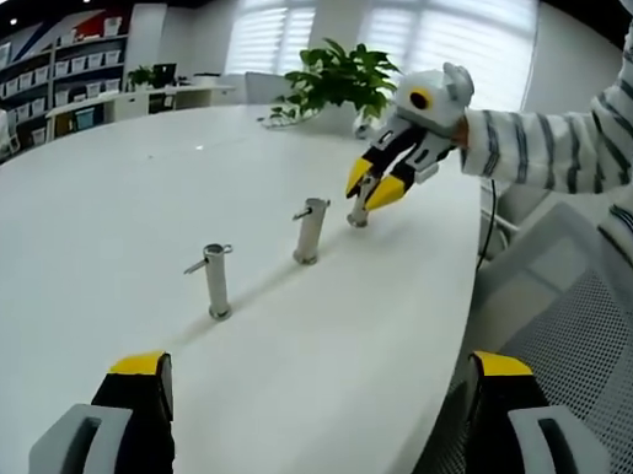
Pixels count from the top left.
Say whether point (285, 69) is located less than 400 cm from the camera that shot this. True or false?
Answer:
True
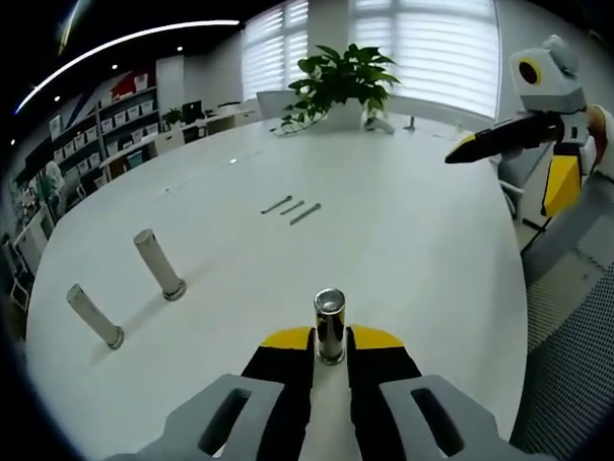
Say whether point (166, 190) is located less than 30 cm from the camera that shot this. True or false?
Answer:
False
